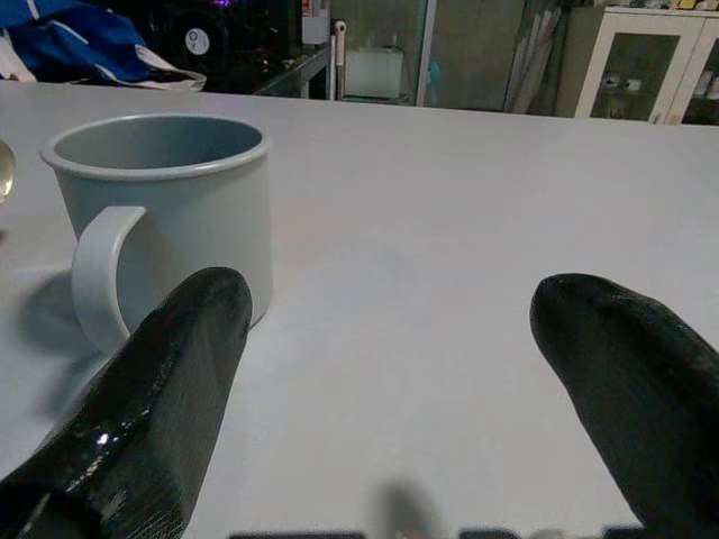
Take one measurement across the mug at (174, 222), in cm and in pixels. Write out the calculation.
Actual size ≈ 7.3 cm
Opposite edges: (78, 242), (268, 203)
Size in the image = sqrt((268 - 78)^2 + (242 - 203)^2) = 194 px
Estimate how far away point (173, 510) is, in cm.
6.4
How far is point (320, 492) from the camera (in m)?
0.140
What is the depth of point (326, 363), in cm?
18.8
